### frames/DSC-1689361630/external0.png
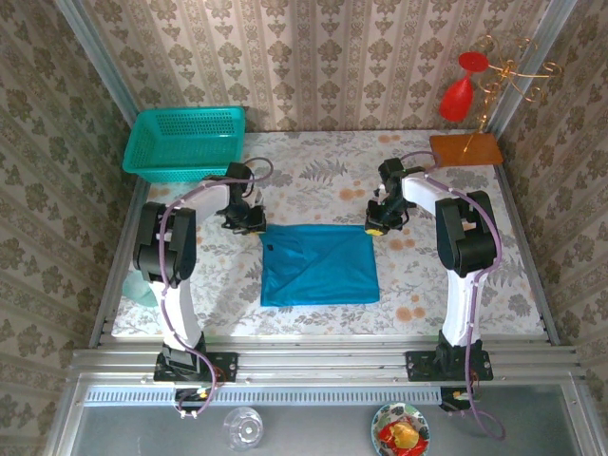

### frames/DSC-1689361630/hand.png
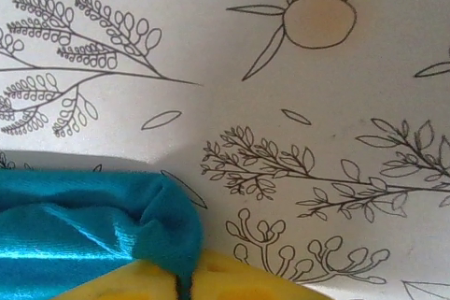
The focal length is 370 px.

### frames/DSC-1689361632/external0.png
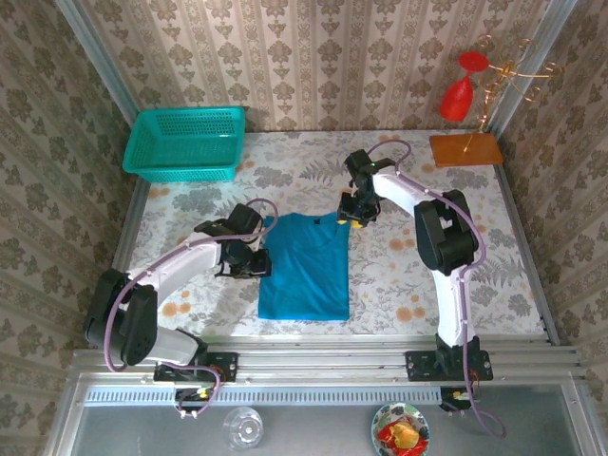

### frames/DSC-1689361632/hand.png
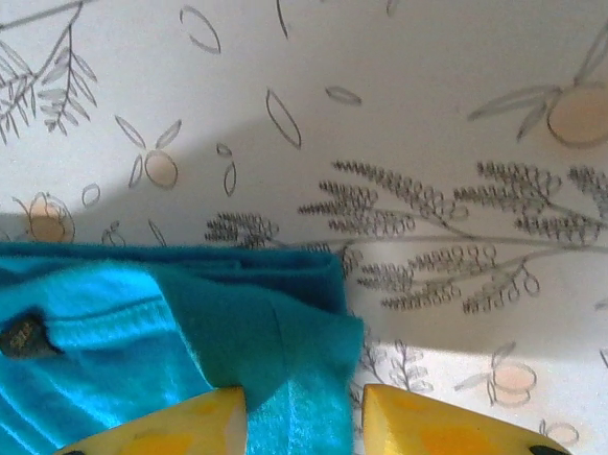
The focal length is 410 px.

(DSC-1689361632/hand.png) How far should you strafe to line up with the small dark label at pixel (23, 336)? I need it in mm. 81 mm to the left
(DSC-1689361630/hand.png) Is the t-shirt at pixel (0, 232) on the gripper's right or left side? Left
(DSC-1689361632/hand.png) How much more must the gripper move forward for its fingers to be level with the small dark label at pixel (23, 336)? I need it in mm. Roughly 26 mm
